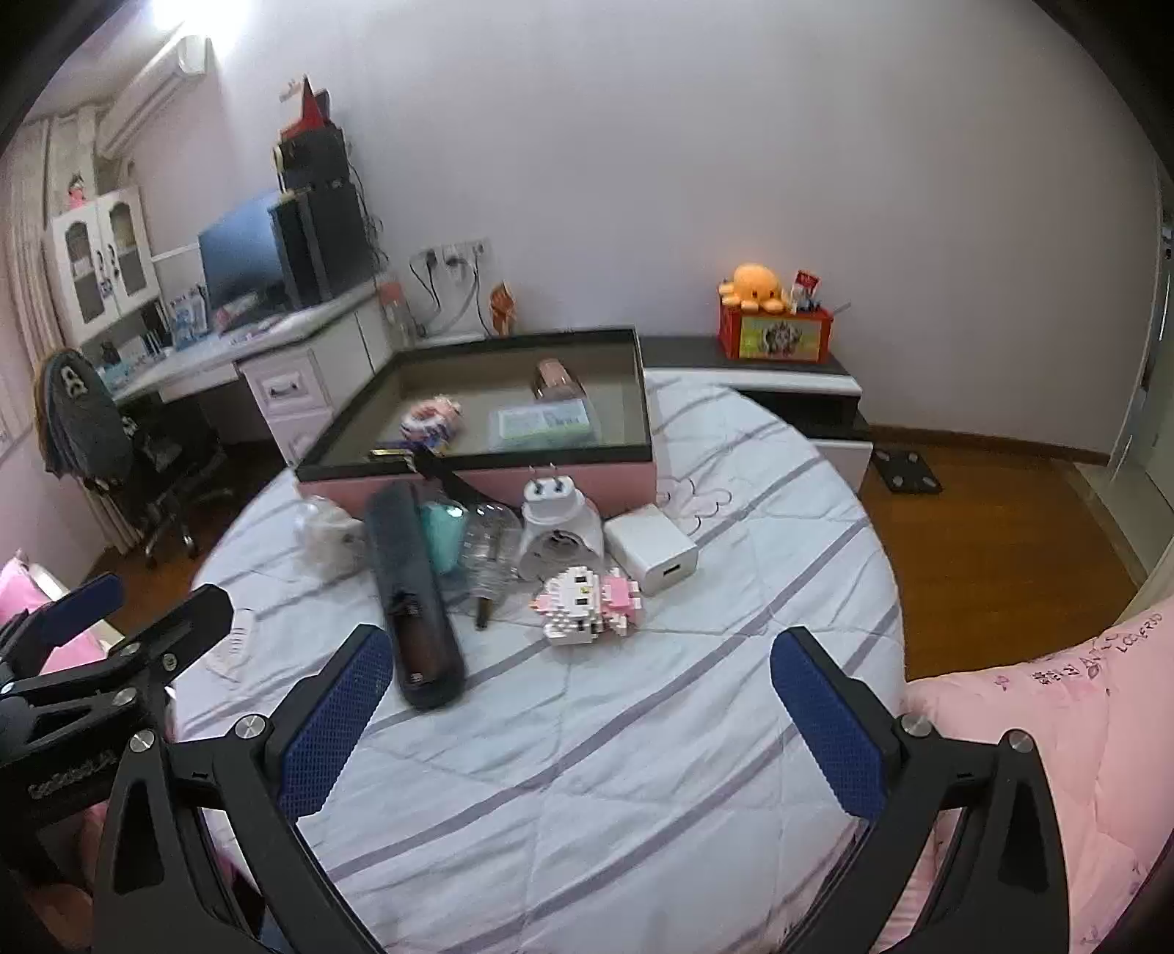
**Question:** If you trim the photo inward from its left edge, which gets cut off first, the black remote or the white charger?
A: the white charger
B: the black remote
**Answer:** B

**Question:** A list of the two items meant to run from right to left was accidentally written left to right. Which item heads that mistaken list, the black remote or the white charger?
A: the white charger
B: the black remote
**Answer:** B

